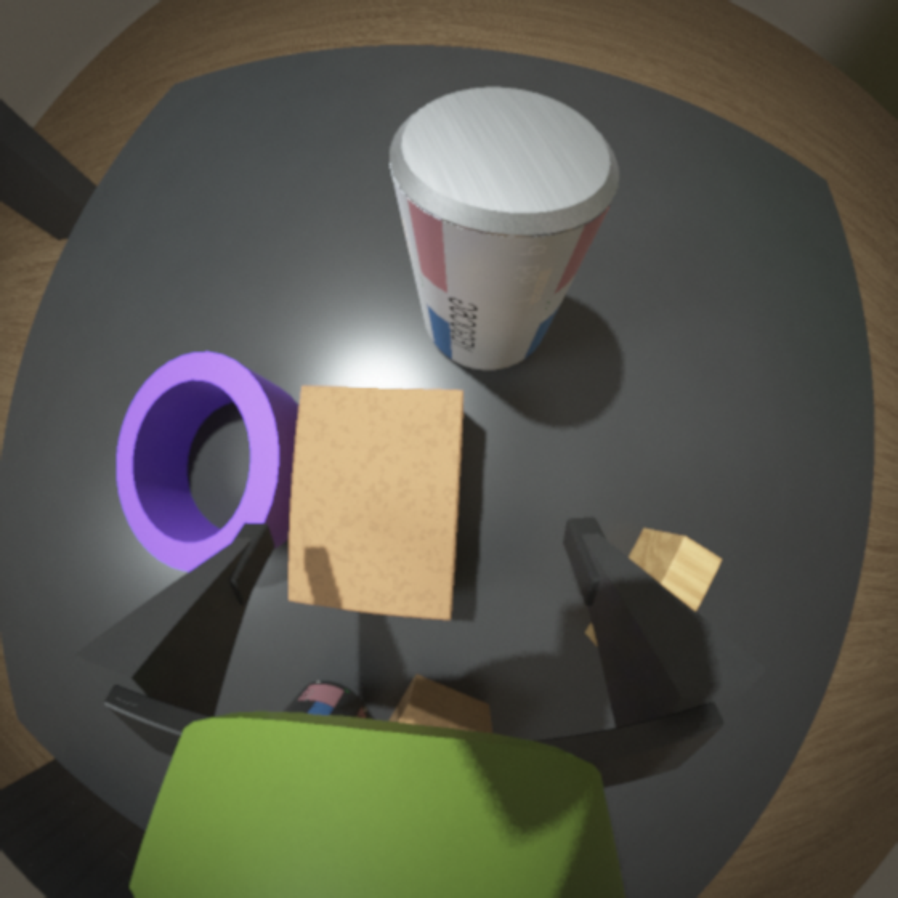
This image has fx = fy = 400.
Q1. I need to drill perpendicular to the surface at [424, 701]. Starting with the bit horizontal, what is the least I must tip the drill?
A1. 1°

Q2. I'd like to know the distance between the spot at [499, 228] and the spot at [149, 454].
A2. 0.20 meters

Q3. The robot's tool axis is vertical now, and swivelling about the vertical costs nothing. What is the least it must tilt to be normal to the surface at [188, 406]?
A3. 90°

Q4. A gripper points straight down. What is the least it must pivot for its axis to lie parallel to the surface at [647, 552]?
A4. 0°

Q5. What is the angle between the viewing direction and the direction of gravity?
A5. 6°

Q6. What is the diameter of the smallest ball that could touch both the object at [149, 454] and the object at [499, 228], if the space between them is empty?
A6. 0.08 meters

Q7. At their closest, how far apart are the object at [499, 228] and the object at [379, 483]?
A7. 0.02 meters

